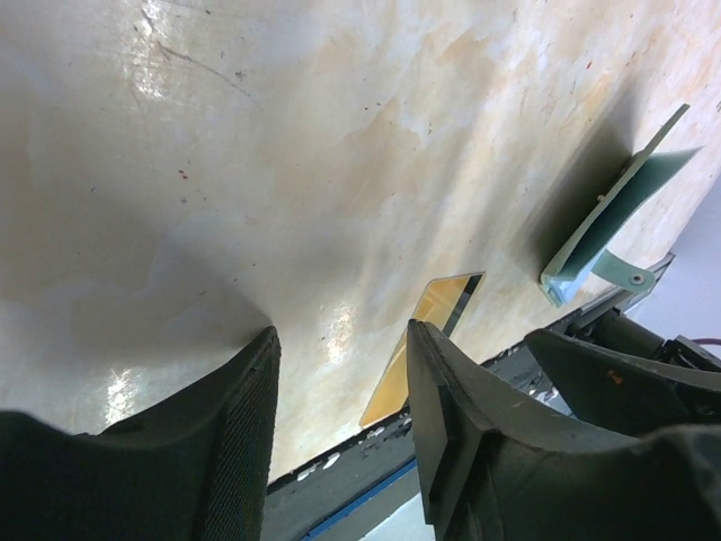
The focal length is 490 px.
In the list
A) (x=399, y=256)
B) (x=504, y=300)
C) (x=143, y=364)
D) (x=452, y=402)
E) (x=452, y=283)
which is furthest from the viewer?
(x=504, y=300)

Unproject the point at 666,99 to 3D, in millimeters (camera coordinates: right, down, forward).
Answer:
(190, -106, 304)

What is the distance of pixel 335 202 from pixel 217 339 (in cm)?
5.0

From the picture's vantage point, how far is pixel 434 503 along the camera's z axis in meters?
0.12

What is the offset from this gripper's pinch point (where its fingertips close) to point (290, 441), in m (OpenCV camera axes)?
(-0.025, 0.050, 0.048)

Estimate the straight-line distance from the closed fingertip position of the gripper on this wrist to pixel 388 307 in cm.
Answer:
4.7

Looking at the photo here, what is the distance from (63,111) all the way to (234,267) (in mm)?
55

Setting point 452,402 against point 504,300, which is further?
point 504,300

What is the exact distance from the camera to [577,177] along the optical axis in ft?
0.87

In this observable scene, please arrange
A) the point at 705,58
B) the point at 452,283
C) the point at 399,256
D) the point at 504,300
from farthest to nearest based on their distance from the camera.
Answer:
the point at 705,58
the point at 504,300
the point at 452,283
the point at 399,256

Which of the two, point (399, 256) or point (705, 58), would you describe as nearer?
point (399, 256)

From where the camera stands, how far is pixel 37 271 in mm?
89

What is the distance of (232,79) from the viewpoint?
9.6cm

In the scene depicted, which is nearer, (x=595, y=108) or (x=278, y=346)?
(x=278, y=346)

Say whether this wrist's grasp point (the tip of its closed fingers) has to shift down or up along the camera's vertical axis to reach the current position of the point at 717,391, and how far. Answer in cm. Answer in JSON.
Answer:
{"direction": "down", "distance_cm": 3.1}

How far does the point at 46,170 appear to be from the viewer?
0.08m

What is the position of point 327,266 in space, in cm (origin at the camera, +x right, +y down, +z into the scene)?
(-1.0, -0.1, 15.1)

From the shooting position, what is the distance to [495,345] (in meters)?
0.33

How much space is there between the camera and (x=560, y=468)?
4.9cm

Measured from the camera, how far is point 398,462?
1.006ft

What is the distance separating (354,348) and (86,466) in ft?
0.49

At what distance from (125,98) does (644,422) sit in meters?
0.24

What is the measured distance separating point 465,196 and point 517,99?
0.04 metres

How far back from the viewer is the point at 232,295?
0.13 metres

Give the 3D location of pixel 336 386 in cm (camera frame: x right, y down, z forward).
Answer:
(-1.0, 4.7, 19.8)

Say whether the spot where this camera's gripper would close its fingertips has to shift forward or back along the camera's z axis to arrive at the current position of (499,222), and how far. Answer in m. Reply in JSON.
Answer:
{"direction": "forward", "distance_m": 0.076}

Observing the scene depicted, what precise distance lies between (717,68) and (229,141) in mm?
393
